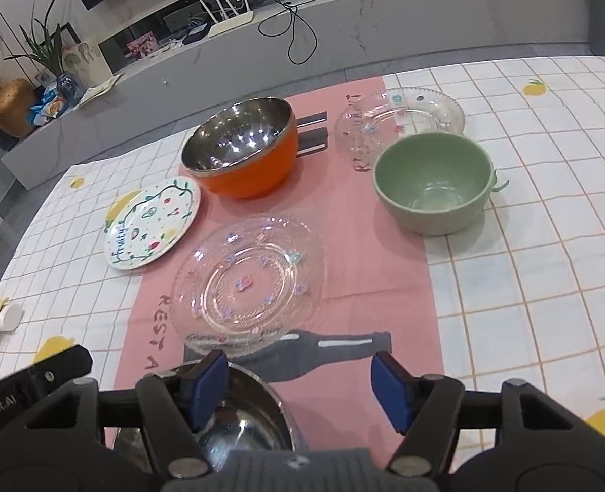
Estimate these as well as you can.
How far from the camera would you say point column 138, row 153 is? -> Roughly 60.4 cm from the viewpoint.
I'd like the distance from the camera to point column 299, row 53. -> Close to 134.4 cm.
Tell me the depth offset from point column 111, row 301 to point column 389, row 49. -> The gap is 93.0 cm.
